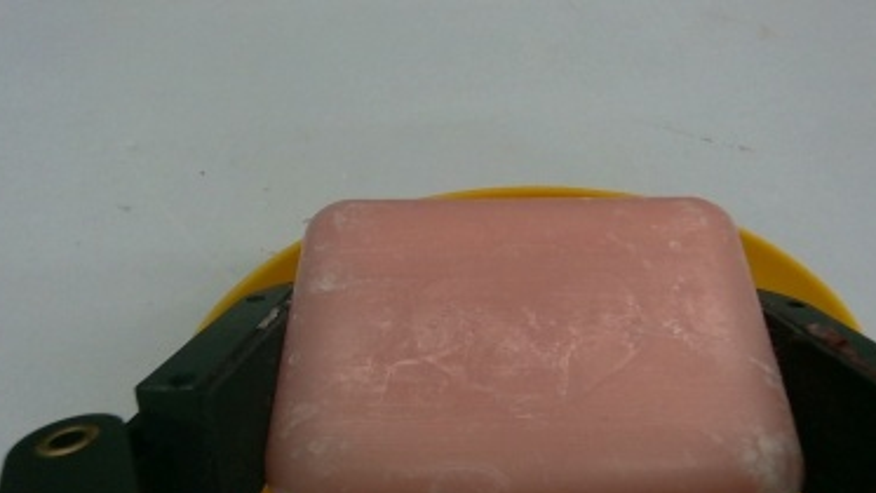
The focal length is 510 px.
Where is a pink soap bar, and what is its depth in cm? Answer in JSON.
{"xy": [529, 376], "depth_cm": 7.0}
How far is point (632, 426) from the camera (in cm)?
6.7
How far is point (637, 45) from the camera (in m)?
0.211
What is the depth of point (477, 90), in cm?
19.6
